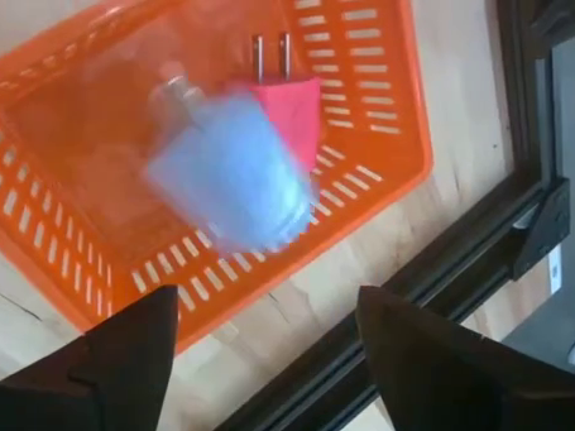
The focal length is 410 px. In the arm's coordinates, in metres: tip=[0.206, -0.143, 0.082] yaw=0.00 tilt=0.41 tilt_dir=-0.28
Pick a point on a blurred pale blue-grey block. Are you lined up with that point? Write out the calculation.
Blurred pale blue-grey block: pixel (229, 171)
Where the gripper would land: (190, 204)
Error right in the picture ≈ 0.013 m
Error up in the picture ≈ 0.015 m
Picture right, in the arm's axes = (cos(yaw), sin(yaw)) = (cos(0.00), sin(0.00)) = (1.000, 0.000)
Picture up, in the arm's axes = (-sin(yaw), cos(yaw)) = (0.000, 1.000)
Move = error right · picture right + error up · picture up = 0.013 · (1.000, 0.000) + 0.015 · (0.000, 1.000) = (0.013, 0.015) m
Goal = tip + move = (0.206, -0.143) + (0.013, 0.015) = (0.219, -0.128) m
Distance to move = √(0.013² + 0.015²) = 0.01985 m
Lined up (within 0.02 m)? 0.01985 < 0.02, so yes
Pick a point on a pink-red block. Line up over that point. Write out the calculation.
Pink-red block: pixel (298, 108)
Where the gripper would land: (190, 204)
Error right in the picture ≈ 0.046 m
Error up in the picture ≈ 0.036 m
Picture right, in the arm's axes = (cos(yaw), sin(yaw)) = (cos(0.00), sin(0.00)) = (1.000, 0.000)
Picture up, in the arm's axes = (-sin(yaw), cos(yaw)) = (0.000, 1.000)
Move = error right · picture right + error up · picture up = 0.046 · (1.000, 0.000) + 0.036 · (0.000, 1.000) = (0.046, 0.036) m
Goal = tip + move = (0.206, -0.143) + (0.046, 0.036) = (0.252, -0.107) m
Distance to move = √(0.046² + 0.036²) = 0.058 m
Lined up already (within 0.02 m)? 0.058 ≥ 0.02, so no
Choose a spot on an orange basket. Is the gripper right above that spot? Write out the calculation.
Orange basket: pixel (140, 273)
Where the gripper would land: (190, 204)
Error right in the picture ≈ -0.021 m
Error up in the picture ≈ -0.038 m
Picture right, in the arm's axes = (cos(yaw), sin(yaw)) = (cos(0.00), sin(0.00)) = (1.000, 0.000)
Picture up, in the arm's axes = (-sin(yaw), cos(yaw)) = (0.000, 1.000)
Move = error right · picture right + error up · picture up = -0.021 · (1.000, 0.000) + (-0.038) · (0.000, 1.000) = (-0.021, -0.038) m
Goal = tip + move = (0.206, -0.143) + (-0.021, -0.038) = (0.185, -0.181) m
Distance to move = √((-0.021)² + (-0.038)²) = 0.043 m
Lined up (within 0.02 m)? 0.043 ≥ 0.02, so no
